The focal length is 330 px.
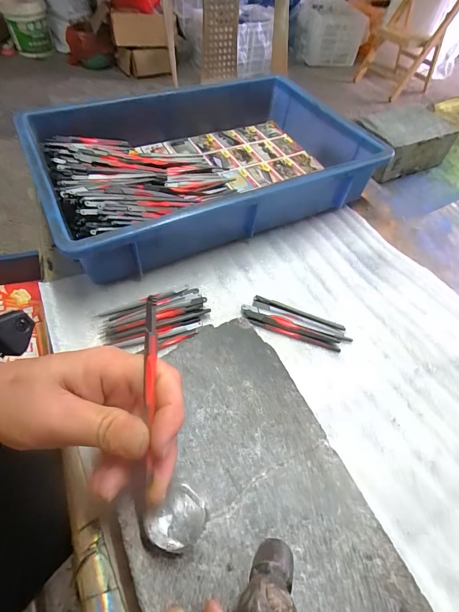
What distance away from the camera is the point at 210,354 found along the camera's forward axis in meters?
0.272

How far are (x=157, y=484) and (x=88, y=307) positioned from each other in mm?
242

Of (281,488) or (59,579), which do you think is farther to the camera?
(59,579)

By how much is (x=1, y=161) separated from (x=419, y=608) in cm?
183.0

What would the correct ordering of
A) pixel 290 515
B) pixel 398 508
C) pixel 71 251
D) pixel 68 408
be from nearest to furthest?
pixel 68 408 → pixel 290 515 → pixel 398 508 → pixel 71 251

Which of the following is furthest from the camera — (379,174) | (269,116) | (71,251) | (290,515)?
(269,116)

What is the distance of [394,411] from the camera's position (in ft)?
1.032

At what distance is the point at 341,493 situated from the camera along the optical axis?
21.7 centimetres

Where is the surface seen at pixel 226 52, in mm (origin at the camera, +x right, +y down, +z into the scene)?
(-12, -1073, 1439)

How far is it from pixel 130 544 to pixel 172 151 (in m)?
0.541

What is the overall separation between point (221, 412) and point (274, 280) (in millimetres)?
201

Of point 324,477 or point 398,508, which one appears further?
point 398,508

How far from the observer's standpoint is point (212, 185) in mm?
460

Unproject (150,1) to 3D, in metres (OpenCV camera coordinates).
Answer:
(-0.466, -1.782, 1.989)

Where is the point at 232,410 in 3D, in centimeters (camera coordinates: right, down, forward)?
(0.2, 8.0, 24.6)

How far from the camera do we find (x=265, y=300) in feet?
1.231

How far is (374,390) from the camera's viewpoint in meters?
0.323

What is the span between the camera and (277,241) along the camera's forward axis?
445mm

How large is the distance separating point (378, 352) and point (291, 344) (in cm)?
9.2

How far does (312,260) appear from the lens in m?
0.423

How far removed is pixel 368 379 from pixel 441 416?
0.072 metres

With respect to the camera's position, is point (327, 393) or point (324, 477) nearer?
point (324, 477)

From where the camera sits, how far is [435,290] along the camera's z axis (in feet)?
1.297
